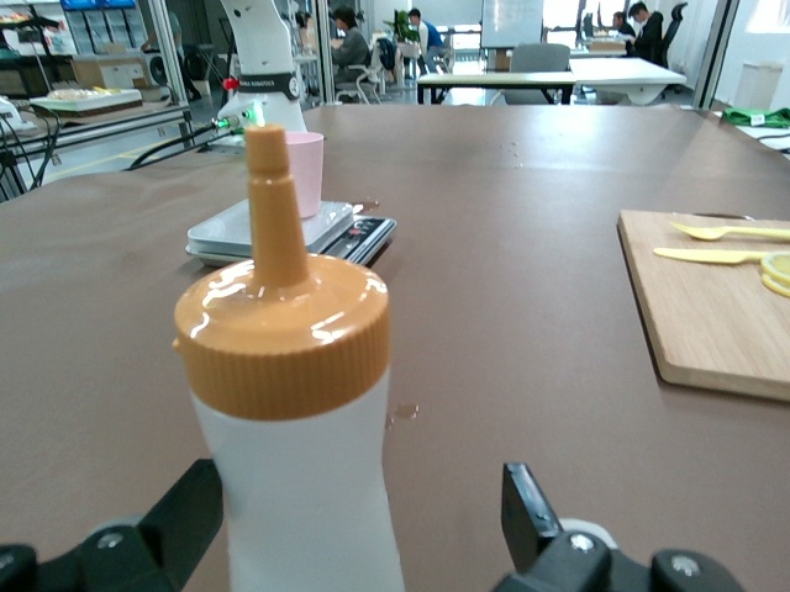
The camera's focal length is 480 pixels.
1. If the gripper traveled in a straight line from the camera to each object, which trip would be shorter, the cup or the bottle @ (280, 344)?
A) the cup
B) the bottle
B)
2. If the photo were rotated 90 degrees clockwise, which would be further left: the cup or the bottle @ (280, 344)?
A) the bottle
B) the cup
A)
